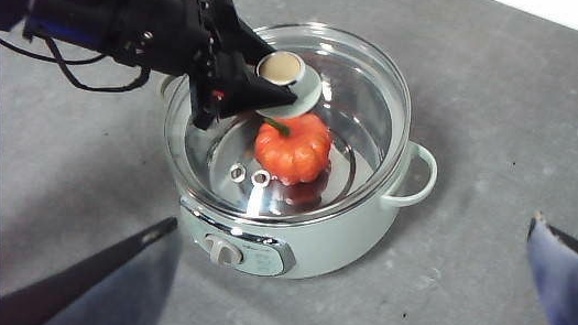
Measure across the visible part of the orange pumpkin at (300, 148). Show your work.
Physical span ≈ 7.9 cm
Edge pixels: (255, 155), (330, 144)
Span in pixels = sqrt((330 - 255)^2 + (155 - 144)^2) = 76 px
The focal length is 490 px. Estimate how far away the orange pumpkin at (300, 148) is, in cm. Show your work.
Depth = focal length * physical span / span in pixels = 490 * 7.9 / 76 = 50.9 cm
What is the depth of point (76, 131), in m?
0.642
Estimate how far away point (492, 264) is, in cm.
54.2
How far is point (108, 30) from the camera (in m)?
0.347
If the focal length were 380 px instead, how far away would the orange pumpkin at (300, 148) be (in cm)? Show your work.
Depth = focal length * physical span / span in pixels = 380 * 7.9 / 76 = 39.5 cm
